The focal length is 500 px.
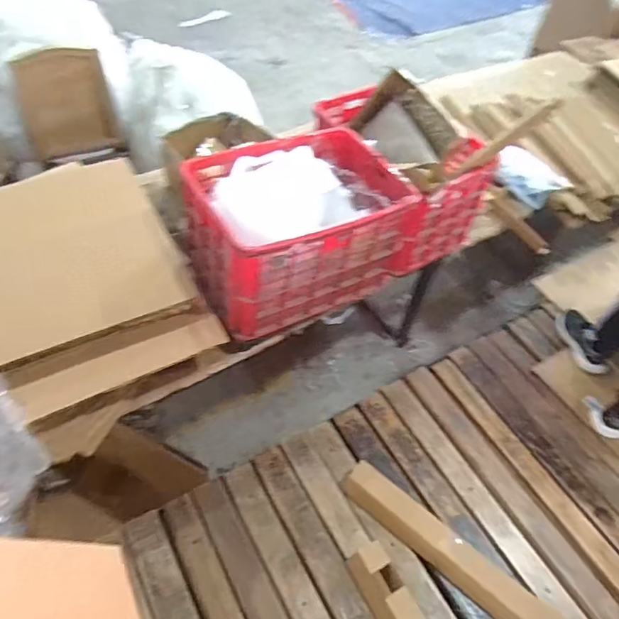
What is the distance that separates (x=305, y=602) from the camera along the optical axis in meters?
1.375

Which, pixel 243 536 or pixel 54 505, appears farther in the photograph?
pixel 54 505

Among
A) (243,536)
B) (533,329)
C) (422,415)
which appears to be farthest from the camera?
(533,329)

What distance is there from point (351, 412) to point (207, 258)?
70.5 cm

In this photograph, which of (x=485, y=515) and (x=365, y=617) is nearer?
(x=365, y=617)

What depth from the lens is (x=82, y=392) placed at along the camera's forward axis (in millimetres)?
1351

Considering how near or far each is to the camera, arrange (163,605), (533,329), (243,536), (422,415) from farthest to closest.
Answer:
1. (533,329)
2. (422,415)
3. (243,536)
4. (163,605)

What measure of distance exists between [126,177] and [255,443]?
1.276 metres

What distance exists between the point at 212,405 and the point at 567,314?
1.569 metres

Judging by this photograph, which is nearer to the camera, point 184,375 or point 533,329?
point 184,375

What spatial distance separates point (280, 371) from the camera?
7.879ft

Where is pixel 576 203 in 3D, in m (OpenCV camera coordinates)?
(1.181, -0.469, 2.223)

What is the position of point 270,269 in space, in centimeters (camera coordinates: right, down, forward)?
(-11.4, -11.6, 145.3)

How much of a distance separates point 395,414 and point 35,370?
3.639 ft

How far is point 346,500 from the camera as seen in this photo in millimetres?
1544

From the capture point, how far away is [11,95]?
2.088 metres

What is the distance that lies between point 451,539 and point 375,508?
23.4 cm

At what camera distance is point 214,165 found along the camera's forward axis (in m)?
1.470

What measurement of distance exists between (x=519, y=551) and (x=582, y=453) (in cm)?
41.4

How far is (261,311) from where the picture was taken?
153.5 centimetres

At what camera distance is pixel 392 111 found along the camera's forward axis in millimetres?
1876

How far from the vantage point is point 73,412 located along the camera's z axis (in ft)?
4.415

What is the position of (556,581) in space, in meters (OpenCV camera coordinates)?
(0.712, 0.784, 1.447)
